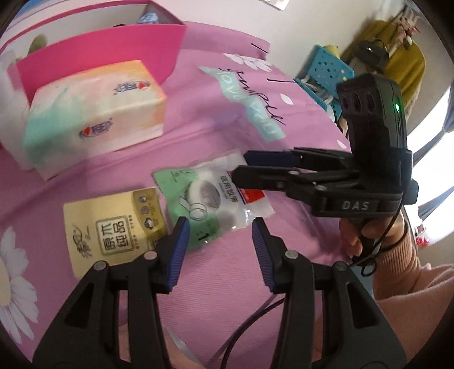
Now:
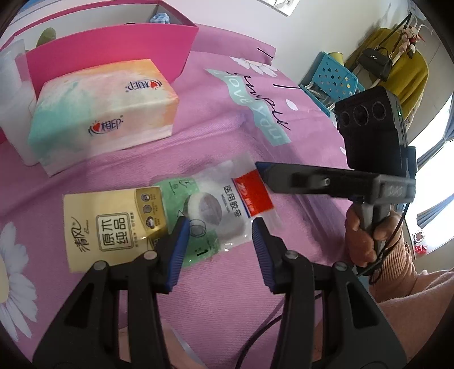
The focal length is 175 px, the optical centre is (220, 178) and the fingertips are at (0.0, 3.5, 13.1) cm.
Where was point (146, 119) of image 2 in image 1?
[136, 120]
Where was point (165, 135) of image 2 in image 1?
[156, 135]
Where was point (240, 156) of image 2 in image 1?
[233, 153]
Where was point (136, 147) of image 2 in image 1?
[128, 148]
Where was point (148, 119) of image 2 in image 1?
[138, 120]
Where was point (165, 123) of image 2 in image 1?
[155, 123]
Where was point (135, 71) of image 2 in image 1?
[124, 73]
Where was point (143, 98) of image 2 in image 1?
[132, 100]
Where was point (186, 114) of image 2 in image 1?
[177, 113]
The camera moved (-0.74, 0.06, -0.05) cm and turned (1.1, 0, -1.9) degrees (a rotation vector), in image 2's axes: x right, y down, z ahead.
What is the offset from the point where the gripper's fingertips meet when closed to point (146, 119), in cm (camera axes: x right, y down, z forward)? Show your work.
Match in image 1: (136, 120)
Lens distortion: too large to triangulate
Estimated depth ≈ 12.4 cm
Right of the camera ≈ -5.8 cm
Down from the camera ≈ -4.7 cm
Offset = (right, down, depth) - fingertips = (-5.8, -4.7, 12.4) - (0.0, 3.5, 13.1) = (-5.8, -8.2, -0.7) cm
If I closed now, would that point be between the fingertips? no
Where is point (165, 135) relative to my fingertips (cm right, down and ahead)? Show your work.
Match in image 1: (156, 135)
Lens distortion: small
With the camera's turn undone = (156, 135) rotated by (-1.1, 0, 1.9) degrees = (158, 136)
Disparity in x = 158 - 165 = -7 px, too small to triangulate
Estimated depth ≈ 15.7 cm
Right of the camera ≈ -5.2 cm
Down from the camera ≈ -4.0 cm
Offset = (right, down, depth) - fingertips = (-5.2, -4.0, 15.7) - (0.0, 3.5, 13.1) = (-5.2, -7.5, 2.6) cm
If I closed now, would that point be between the fingertips? no
